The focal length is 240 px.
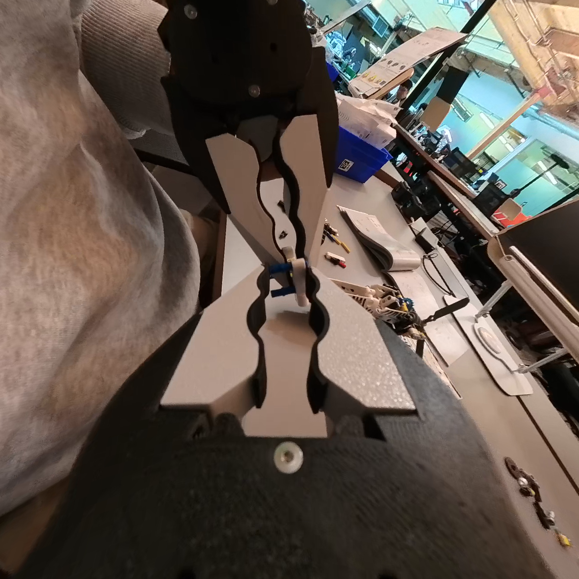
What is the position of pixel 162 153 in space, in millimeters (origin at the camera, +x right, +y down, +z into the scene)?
(-194, -207, 372)

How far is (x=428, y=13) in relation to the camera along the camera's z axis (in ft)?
14.583

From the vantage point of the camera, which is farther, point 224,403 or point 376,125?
point 376,125

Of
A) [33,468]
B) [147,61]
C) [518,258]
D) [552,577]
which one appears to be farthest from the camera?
[518,258]

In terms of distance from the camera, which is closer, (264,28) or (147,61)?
(264,28)

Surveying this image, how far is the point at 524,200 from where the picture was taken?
15.971 feet

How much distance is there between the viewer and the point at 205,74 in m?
0.122

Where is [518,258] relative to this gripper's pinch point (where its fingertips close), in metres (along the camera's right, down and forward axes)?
(0.436, -0.044, 0.309)

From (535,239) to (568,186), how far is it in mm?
6597

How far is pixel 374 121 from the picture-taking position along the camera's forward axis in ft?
1.984

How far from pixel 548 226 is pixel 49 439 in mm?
714

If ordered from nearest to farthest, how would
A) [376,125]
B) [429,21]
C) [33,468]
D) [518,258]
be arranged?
[33,468] < [518,258] < [376,125] < [429,21]

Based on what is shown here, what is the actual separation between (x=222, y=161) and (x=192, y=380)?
4.66 inches

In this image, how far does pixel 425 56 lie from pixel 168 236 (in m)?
1.464

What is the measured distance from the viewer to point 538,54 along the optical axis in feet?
15.682

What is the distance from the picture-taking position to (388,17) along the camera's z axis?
14.938 ft

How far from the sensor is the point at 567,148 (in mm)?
4956

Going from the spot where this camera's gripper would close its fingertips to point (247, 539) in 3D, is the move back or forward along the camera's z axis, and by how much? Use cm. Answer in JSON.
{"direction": "back", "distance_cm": 11.3}

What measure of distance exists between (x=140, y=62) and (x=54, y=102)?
11.7cm

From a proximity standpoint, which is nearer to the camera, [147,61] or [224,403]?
[224,403]

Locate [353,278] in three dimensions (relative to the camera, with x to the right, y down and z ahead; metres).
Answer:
(0.103, -0.017, 0.394)

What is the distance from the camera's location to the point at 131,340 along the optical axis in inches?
6.21

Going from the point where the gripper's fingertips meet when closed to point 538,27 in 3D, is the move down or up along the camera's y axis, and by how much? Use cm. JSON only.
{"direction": "up", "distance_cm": 492.8}

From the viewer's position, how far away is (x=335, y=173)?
2.205ft

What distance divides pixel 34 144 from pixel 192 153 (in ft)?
0.206

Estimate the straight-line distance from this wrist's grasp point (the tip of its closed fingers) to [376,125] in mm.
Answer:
653

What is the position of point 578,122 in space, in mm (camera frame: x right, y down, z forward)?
(5868, -3389, 4932)
